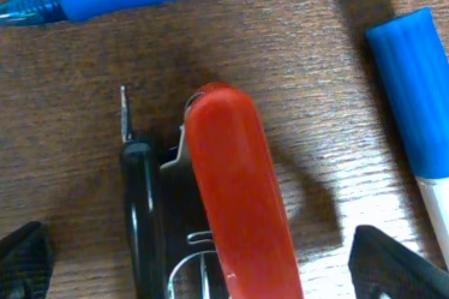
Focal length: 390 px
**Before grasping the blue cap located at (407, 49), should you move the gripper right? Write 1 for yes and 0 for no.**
1

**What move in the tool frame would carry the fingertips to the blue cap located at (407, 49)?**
right by 4.7 cm, up by 4.4 cm, forward by 1.4 cm

